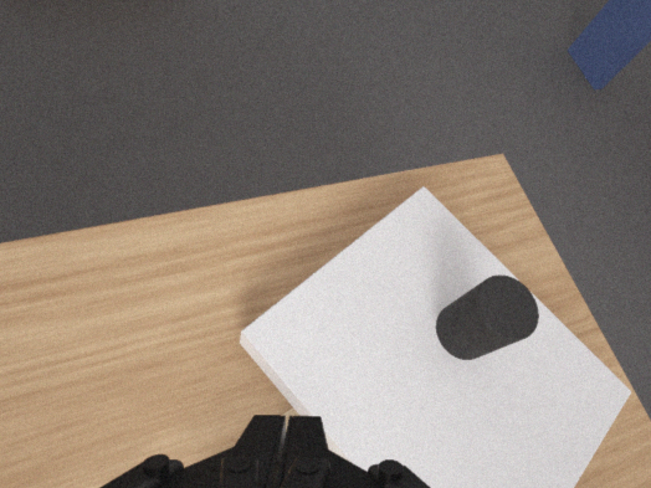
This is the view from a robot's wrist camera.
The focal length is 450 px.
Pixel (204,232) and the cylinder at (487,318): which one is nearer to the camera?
For pixel (204,232) versus the cylinder at (487,318), closer to the camera is the cylinder at (487,318).
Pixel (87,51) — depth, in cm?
Measured from the camera, pixel (87,51) is 132.9 cm away.
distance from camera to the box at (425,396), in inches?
The distance between the lens and the box at (425,396) is 12.5 in.
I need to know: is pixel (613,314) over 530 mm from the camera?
Yes
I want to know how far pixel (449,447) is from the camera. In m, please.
From where the picture was taken, pixel (449,447) is about 0.307 m away.
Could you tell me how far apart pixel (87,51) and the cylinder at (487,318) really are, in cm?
As the crow flies, pixel (87,51) to the cylinder at (487,318) is 144.5 cm.
